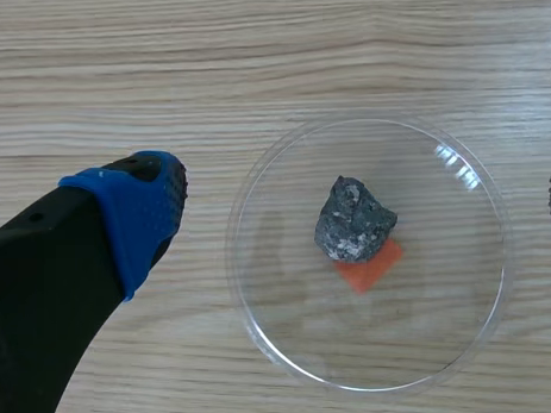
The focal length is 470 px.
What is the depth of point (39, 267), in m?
0.070
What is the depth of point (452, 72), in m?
0.172
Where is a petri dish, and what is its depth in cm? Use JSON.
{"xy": [400, 336], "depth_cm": 15.5}
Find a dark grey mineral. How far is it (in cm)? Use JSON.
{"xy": [355, 225], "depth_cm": 15.5}
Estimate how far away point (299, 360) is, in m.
0.158
